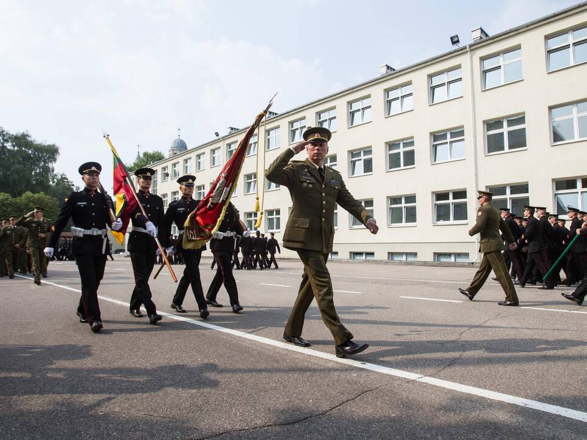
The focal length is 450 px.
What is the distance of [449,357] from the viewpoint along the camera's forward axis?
4.10m

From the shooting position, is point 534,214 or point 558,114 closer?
point 534,214

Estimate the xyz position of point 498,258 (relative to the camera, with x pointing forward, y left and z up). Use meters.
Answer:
(7.64, -3.53, -0.67)

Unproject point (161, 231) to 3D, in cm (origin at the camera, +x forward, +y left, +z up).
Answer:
(690, 201, -17)

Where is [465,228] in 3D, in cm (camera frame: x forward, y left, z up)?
(2110, -816, -42)

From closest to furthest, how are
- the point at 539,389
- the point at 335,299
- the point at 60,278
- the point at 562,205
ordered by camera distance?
the point at 539,389 → the point at 335,299 → the point at 60,278 → the point at 562,205

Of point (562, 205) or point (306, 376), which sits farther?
point (562, 205)

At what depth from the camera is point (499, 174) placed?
2014cm

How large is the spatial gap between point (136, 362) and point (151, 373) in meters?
0.46

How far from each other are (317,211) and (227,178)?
7.86 feet

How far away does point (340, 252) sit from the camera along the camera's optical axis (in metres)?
26.9

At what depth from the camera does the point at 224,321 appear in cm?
618

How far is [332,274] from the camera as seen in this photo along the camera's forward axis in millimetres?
15298

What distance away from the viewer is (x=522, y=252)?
12.1 meters

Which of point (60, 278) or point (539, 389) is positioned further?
point (60, 278)

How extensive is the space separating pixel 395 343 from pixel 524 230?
8.48 m

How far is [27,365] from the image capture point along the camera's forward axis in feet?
13.5

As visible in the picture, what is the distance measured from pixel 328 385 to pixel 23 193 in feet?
214

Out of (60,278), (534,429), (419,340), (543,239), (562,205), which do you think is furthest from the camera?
(562,205)

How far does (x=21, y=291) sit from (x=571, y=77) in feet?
67.8

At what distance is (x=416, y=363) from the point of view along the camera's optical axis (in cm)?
394

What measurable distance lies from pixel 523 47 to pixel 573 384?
20.5 metres

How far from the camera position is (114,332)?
18.4 ft
